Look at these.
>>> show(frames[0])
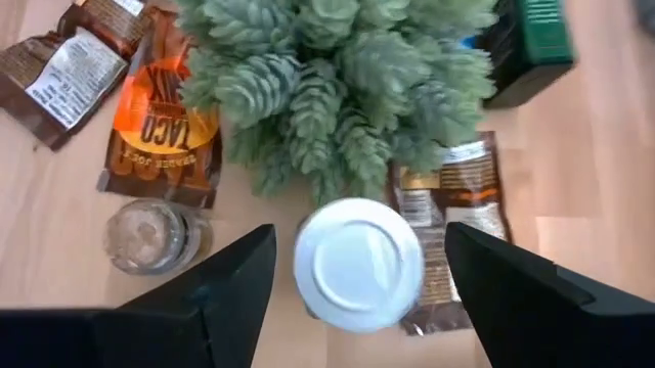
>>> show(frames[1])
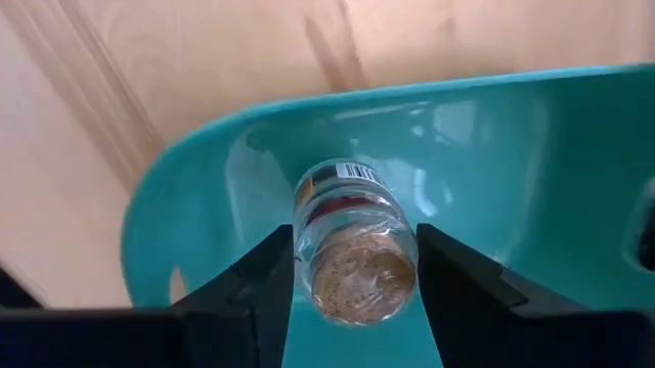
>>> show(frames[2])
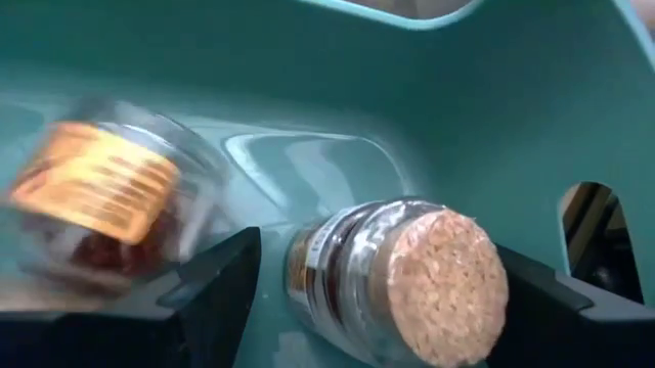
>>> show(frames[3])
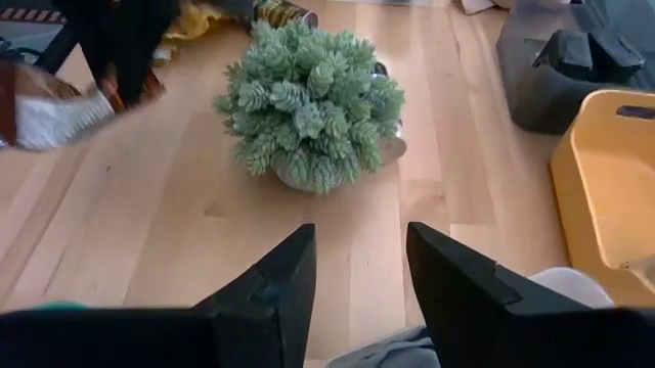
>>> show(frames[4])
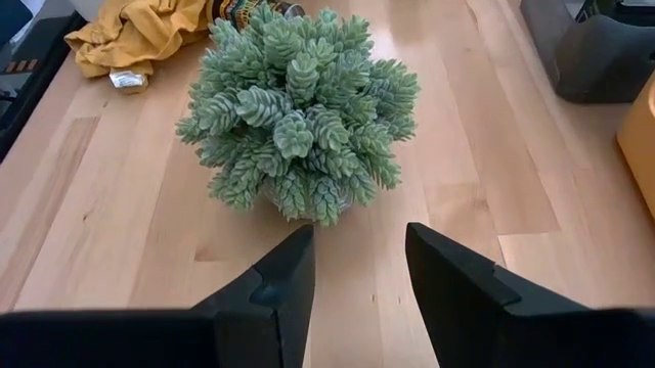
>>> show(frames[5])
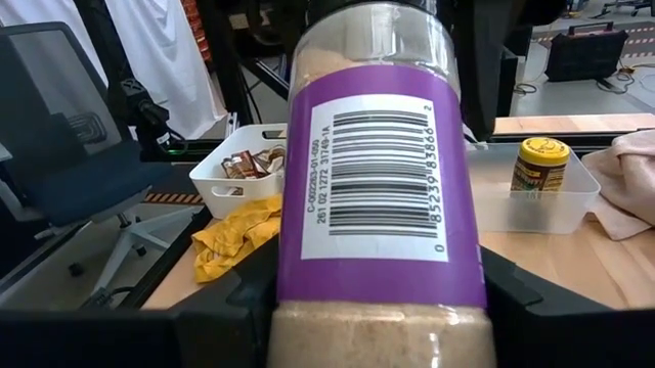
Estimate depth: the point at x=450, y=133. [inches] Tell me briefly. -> Maybe 2.6 inches.
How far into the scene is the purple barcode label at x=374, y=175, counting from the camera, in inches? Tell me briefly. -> Somewhere near 2.3 inches.
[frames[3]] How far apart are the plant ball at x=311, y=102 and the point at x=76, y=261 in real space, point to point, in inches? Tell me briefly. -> Looks like 9.9 inches.
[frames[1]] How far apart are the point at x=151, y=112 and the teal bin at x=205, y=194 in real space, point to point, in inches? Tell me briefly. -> ~1.7 inches
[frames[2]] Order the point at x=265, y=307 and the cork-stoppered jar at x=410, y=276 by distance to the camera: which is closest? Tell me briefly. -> The cork-stoppered jar at x=410, y=276 is in front.
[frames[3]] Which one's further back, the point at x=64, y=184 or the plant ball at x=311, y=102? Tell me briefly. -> Farther: the point at x=64, y=184
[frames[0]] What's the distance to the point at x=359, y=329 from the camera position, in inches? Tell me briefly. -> 4.4 inches or so.
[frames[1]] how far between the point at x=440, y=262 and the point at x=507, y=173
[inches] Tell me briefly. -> I'd say 5.1 inches.
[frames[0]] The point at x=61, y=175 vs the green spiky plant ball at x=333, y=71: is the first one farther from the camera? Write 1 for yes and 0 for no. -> 1
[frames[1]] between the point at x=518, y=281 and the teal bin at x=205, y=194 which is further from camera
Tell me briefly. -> The more distant is the teal bin at x=205, y=194.
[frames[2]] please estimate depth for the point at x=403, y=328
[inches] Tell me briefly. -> The depth is 2.5 inches.
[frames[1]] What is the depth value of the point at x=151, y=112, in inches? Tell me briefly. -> Roughly 5.7 inches.
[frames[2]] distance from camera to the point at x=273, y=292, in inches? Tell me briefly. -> It's 4.7 inches away.
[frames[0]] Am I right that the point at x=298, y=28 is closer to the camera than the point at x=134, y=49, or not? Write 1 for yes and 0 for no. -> 1
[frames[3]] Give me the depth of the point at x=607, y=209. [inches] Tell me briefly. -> Close to 13.0 inches.
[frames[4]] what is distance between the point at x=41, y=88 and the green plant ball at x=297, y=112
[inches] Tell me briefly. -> Best guess: 16.3 inches.
